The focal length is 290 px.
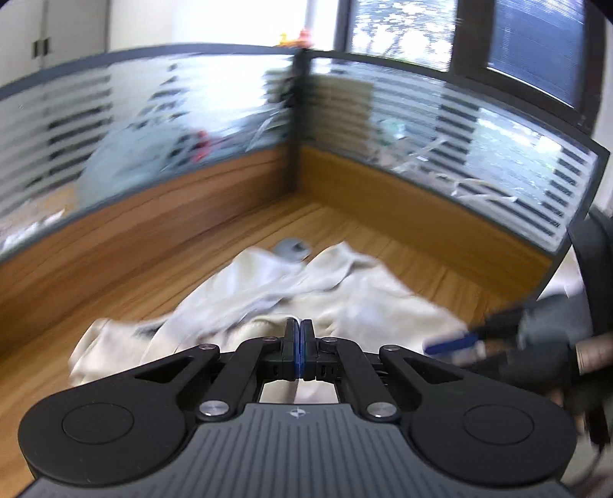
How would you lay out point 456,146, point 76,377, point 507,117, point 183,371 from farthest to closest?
point 456,146
point 507,117
point 76,377
point 183,371

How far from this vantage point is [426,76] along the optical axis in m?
0.38

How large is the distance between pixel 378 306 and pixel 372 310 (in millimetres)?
14

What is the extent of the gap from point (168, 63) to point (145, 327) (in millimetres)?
371

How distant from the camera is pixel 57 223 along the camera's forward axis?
290mm

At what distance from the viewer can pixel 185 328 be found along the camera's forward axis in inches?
12.30

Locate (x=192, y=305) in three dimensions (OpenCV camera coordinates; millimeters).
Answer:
(-145, 66, 359)

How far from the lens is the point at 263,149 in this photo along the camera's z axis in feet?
1.78

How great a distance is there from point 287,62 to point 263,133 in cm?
16.1

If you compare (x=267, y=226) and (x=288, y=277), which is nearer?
(x=288, y=277)

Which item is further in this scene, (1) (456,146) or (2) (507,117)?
(1) (456,146)

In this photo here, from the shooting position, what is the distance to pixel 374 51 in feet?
3.31

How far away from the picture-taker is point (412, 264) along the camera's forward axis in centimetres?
49.7

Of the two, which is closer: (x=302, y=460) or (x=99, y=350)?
(x=302, y=460)

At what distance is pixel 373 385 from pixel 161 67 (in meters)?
0.45

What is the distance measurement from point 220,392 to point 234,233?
481mm

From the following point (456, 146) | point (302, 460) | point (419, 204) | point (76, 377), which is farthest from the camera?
point (419, 204)

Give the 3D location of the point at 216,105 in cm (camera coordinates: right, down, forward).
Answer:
(-14.3, -25.3, 42.0)

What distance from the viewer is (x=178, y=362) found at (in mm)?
74

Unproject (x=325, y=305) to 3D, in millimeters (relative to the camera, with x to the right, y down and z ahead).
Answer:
(33, 69, 391)

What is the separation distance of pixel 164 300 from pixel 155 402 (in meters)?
0.37

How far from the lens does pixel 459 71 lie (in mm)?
846

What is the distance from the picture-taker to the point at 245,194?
0.55 metres
